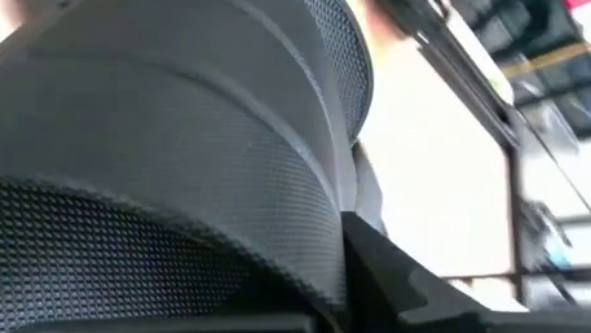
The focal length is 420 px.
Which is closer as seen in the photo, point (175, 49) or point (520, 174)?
point (175, 49)

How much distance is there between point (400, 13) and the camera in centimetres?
50.9

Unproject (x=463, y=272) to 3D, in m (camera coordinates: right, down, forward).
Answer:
(0.202, 0.128, 0.507)

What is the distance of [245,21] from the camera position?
97 mm

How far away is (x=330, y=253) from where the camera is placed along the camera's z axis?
7.5 cm

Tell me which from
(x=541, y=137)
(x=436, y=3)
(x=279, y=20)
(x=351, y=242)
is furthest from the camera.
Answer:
(x=541, y=137)

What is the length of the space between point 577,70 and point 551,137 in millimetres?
989

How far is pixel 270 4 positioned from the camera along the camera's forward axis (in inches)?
4.35

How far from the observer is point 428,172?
504mm

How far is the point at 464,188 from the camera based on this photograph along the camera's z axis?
1.872 feet

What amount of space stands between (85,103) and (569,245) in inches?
167.96

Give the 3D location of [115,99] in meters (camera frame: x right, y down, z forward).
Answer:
(-0.028, -0.011, 0.066)

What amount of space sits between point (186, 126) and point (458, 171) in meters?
0.55

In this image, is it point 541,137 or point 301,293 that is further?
point 541,137

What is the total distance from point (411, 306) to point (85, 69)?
0.212ft

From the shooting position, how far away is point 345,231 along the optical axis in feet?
0.30

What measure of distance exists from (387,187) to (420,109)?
0.15m

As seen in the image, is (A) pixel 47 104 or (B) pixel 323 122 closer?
(A) pixel 47 104

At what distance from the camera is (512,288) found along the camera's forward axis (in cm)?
59.8

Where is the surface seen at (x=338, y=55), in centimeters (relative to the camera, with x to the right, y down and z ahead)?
(1.4, -3.8, 14.1)

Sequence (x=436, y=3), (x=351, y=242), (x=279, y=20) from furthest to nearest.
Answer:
1. (x=436, y=3)
2. (x=279, y=20)
3. (x=351, y=242)

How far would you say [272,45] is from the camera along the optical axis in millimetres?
98

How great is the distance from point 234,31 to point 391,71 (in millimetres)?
432
